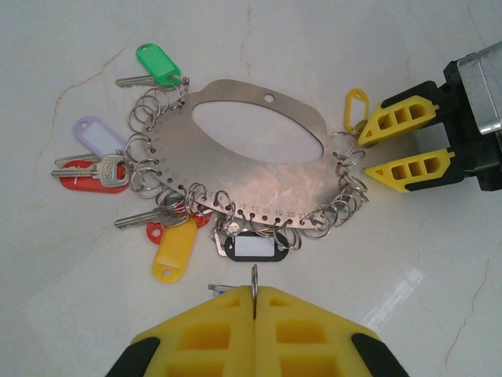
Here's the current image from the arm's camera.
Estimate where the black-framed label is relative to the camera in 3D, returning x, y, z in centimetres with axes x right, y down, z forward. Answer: (-0.2, 4.3, 22.4)
